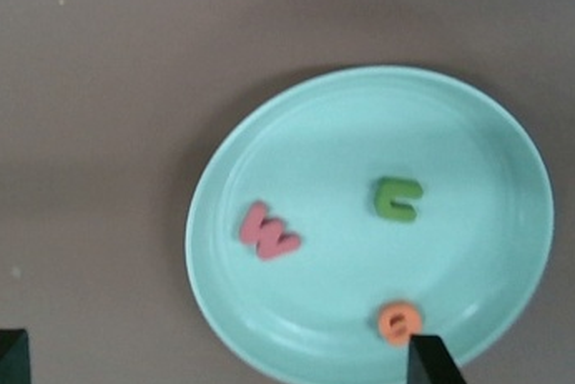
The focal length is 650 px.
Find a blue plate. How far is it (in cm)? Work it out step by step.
Pixel: (313, 152)
Opposite edges: (196, 300), (539, 158)
Size in pixels = sqrt((539 - 196)**2 + (300 - 158)**2) = 371 px
Physical size ~ 19.7 cm
Distance from the camera = focal length * physical size / size in pixels = 650 * 19.7 / 371 = 34.5 cm
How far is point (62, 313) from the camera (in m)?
0.379
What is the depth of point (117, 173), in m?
0.351
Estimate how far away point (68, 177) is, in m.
0.351
